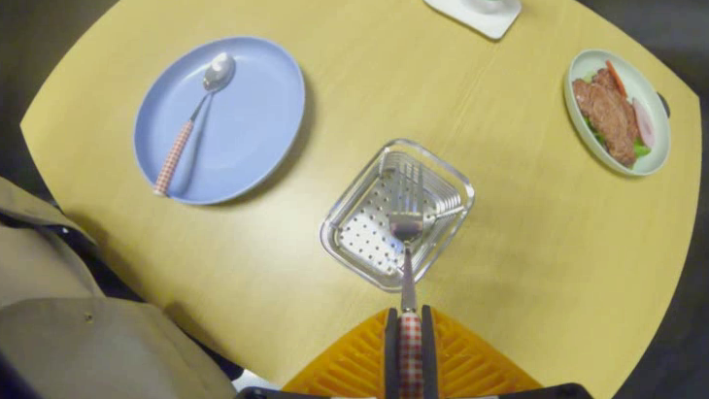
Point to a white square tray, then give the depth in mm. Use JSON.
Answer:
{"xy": [455, 6], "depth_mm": 353}

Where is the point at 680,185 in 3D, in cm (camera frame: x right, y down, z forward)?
(49.6, -1.8, 29.6)

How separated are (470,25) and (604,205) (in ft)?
1.058

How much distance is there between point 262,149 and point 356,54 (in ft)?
0.558

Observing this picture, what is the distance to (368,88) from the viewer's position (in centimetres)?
33.9

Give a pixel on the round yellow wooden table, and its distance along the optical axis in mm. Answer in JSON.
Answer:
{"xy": [388, 69], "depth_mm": 343}

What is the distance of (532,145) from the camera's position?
321 millimetres

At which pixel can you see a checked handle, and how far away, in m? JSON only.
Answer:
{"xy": [193, 117], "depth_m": 0.324}

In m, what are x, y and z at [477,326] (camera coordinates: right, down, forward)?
(0.123, 0.156, 0.292)

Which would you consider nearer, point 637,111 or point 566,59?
point 637,111

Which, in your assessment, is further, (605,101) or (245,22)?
(245,22)

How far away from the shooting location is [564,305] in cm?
28.9

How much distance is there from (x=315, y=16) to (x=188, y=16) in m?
0.224

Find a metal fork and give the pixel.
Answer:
(407,253)

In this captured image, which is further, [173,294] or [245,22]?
[245,22]

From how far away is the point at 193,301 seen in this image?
31.5 cm

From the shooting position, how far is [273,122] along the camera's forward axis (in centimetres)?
32.6

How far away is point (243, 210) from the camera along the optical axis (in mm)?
325

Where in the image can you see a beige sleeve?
[77, 350]

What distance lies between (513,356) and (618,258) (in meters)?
0.195

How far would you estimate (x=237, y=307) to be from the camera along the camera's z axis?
312 millimetres

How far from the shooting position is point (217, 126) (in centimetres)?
33.2
